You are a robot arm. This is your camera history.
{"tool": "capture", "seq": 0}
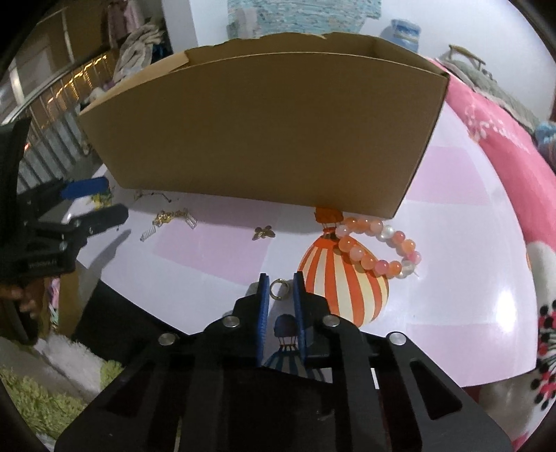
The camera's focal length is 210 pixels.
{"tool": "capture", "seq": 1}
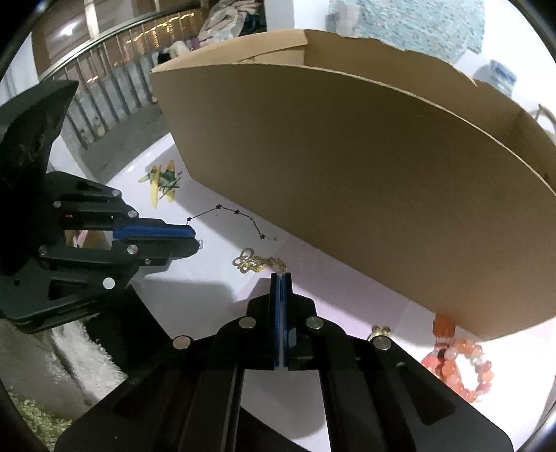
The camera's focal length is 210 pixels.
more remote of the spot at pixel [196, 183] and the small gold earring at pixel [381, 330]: spot at pixel [196, 183]
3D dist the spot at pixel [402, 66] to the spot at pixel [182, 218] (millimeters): 280
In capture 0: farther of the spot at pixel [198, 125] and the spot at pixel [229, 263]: spot at pixel [229, 263]
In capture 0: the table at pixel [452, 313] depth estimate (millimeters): 103
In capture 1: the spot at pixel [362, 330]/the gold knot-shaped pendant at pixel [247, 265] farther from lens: gold knot-shaped pendant at pixel [247, 265]
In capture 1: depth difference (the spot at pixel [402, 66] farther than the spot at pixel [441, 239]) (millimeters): 87
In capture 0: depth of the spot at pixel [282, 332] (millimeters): 117
